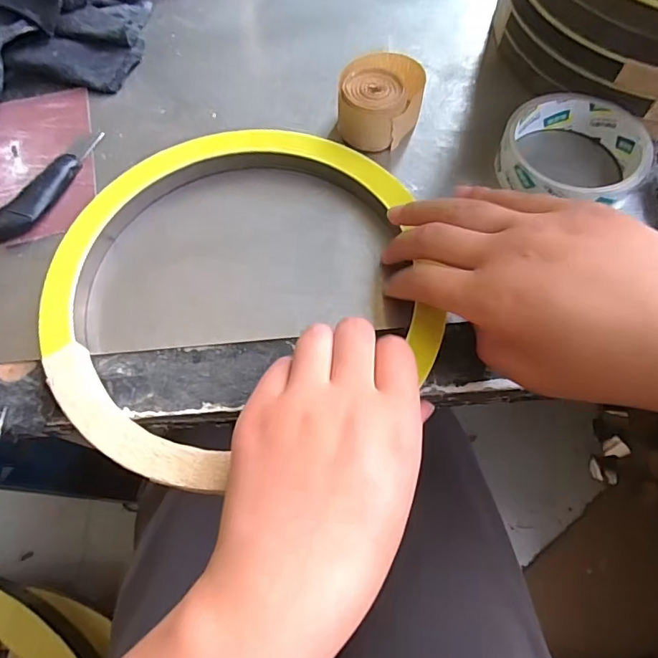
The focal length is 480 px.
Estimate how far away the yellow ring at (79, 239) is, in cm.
27.8
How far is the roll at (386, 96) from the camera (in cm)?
32.4
